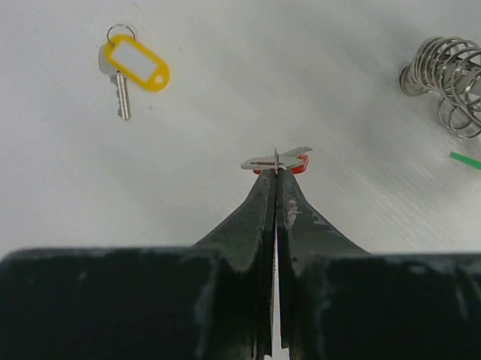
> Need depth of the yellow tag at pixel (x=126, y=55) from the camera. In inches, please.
Looking through the camera, the yellow tag at pixel (x=126, y=55) is about 9.9 in away.
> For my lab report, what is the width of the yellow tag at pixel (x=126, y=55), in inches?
The breadth of the yellow tag at pixel (x=126, y=55) is about 0.9 in.
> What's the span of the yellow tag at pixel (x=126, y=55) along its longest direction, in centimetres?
The true length of the yellow tag at pixel (x=126, y=55), not its pixel size, is 4.8 cm.
